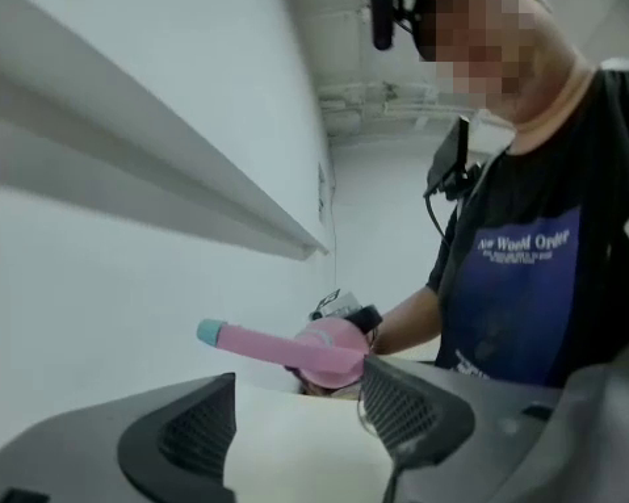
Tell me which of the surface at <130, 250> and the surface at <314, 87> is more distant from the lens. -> the surface at <314, 87>
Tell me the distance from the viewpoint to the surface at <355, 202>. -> 2.42 m
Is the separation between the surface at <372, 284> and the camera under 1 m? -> no
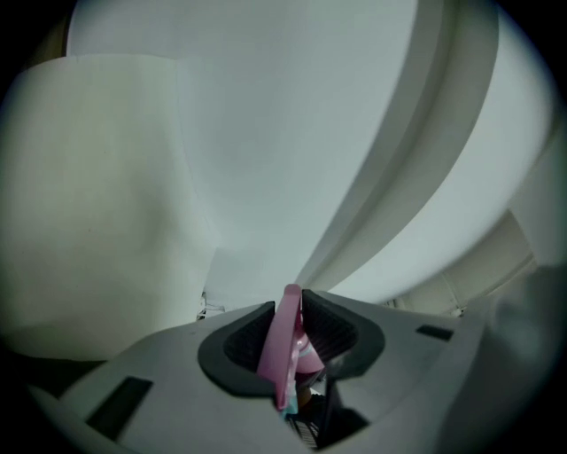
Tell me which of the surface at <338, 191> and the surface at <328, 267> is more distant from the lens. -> the surface at <328, 267>
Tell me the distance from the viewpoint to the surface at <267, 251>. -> 0.67 m
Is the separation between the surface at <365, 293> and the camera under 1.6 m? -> yes
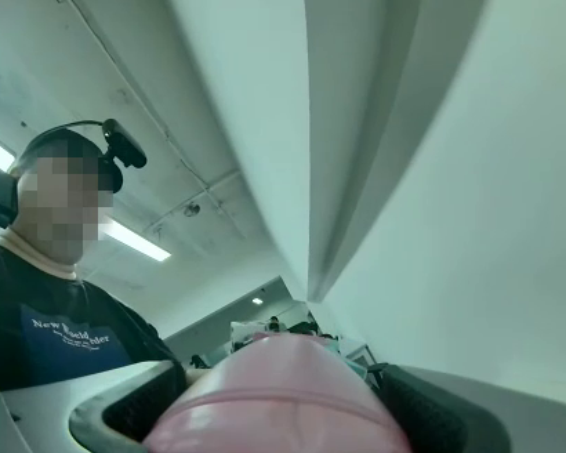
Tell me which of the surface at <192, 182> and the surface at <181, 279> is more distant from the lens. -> the surface at <181, 279>
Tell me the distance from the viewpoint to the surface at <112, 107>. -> 1.39 m
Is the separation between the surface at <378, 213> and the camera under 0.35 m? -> no
